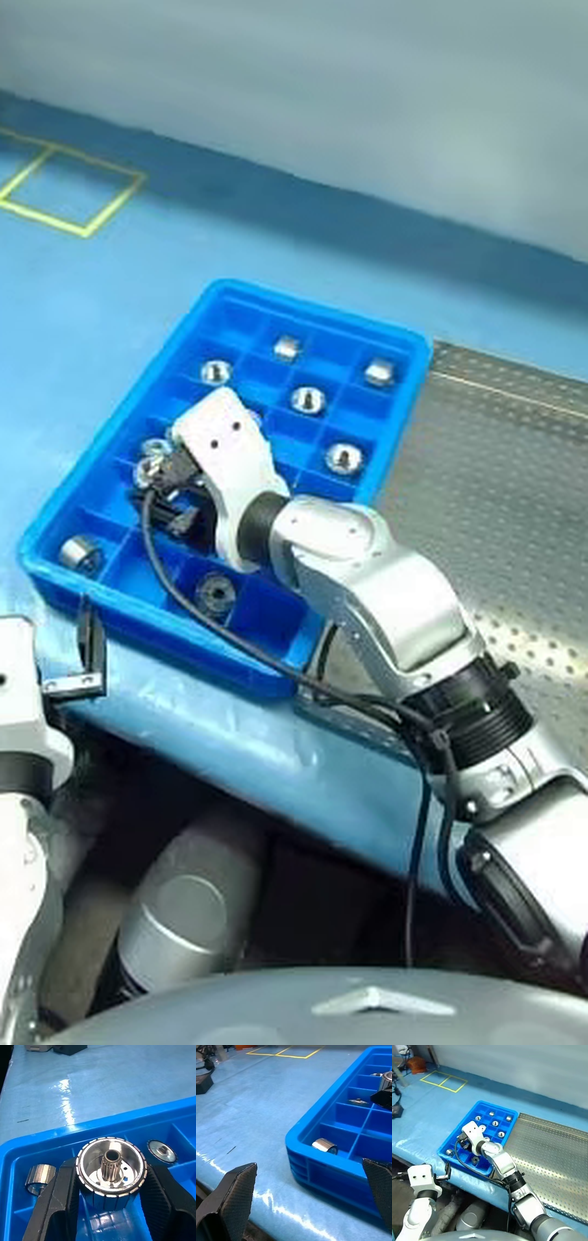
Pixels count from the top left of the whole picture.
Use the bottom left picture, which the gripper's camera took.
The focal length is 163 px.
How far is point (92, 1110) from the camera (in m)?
0.271
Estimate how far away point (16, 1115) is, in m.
0.278
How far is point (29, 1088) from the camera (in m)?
0.340
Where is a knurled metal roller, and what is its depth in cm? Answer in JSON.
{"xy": [110, 1166], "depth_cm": 8.0}
